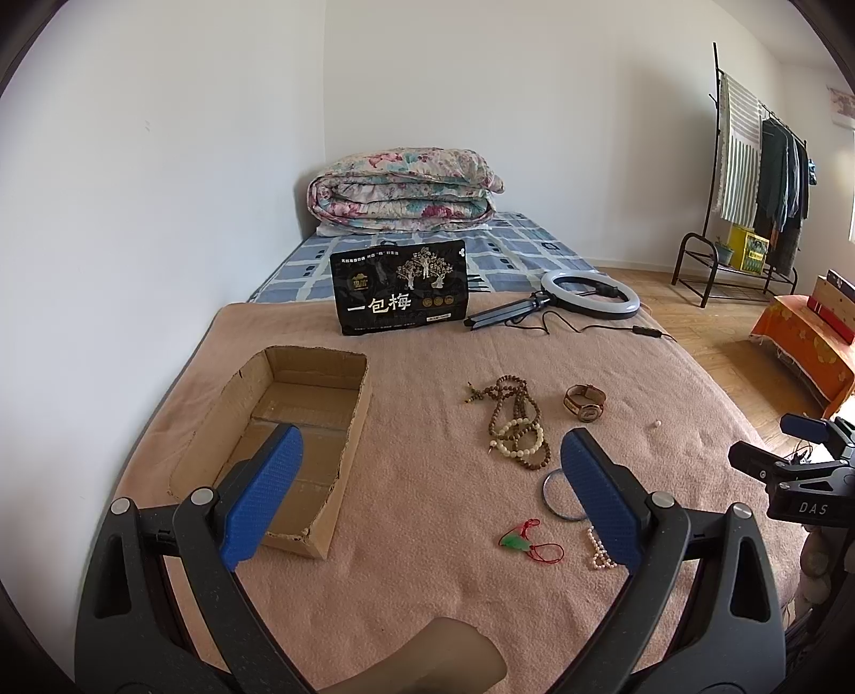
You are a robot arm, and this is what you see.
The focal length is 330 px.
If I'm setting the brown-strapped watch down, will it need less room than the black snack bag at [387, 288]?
Yes
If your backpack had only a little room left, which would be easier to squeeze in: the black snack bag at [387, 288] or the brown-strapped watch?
The brown-strapped watch
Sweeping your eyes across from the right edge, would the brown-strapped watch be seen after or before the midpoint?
Before
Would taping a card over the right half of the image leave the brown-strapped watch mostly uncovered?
No
